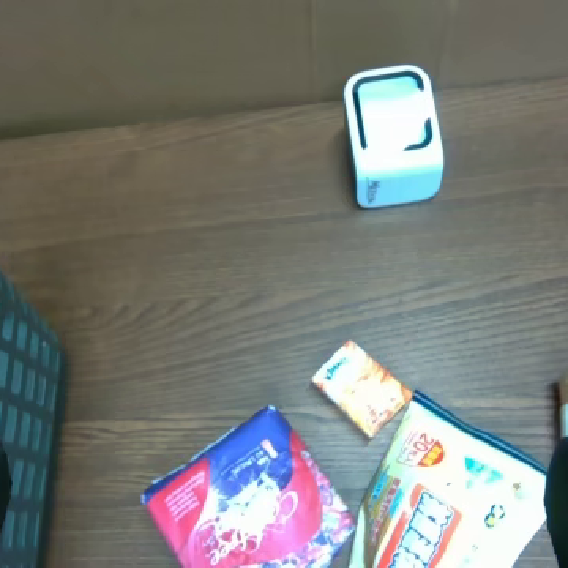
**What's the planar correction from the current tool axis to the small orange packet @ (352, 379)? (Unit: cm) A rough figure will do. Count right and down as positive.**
8, 21

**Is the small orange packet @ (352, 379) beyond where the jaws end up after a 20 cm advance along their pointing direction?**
yes

